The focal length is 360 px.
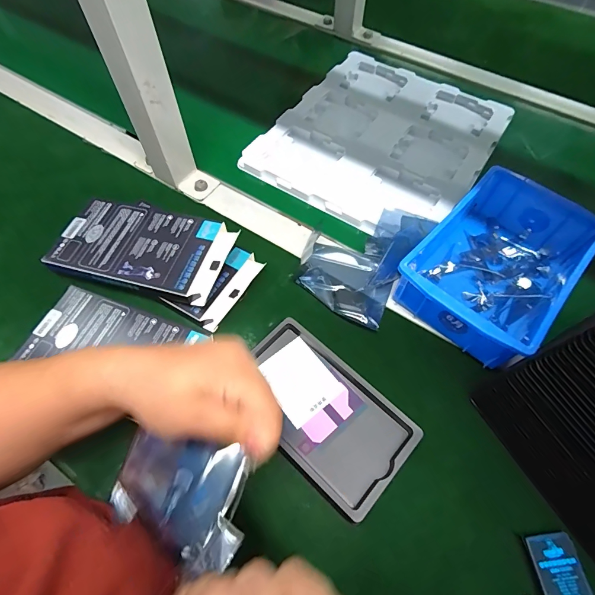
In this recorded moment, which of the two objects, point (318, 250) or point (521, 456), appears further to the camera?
point (318, 250)

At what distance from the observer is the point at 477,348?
1.106ft

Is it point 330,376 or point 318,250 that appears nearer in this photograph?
point 330,376

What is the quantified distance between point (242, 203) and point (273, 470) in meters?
0.307

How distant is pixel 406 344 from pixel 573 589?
21.9 cm

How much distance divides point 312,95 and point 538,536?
0.585 m

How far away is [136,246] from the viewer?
0.371m

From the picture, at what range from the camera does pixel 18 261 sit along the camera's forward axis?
15.93 inches

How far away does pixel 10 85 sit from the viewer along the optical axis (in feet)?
1.857

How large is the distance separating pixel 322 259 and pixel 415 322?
124mm

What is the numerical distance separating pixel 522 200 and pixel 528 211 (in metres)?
0.015

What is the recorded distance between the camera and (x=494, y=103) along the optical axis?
54.0cm

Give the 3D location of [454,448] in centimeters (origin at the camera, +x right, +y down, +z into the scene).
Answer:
(14.1, 13.6, 32.1)

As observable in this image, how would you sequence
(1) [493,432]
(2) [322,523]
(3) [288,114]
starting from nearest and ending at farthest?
1. (2) [322,523]
2. (1) [493,432]
3. (3) [288,114]

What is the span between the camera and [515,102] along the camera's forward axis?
0.548 m

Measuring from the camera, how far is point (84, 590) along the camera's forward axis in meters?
0.190

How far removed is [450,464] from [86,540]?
27.9 centimetres

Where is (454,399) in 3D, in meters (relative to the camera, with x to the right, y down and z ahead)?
(0.150, 0.097, 0.343)

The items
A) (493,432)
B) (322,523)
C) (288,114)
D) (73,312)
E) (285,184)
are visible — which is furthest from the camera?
(288,114)

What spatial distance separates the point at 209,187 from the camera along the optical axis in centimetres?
46.4

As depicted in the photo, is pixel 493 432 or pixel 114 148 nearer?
pixel 493 432

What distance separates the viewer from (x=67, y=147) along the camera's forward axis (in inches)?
19.79

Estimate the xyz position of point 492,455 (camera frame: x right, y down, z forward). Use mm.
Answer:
(171, 138, 314)
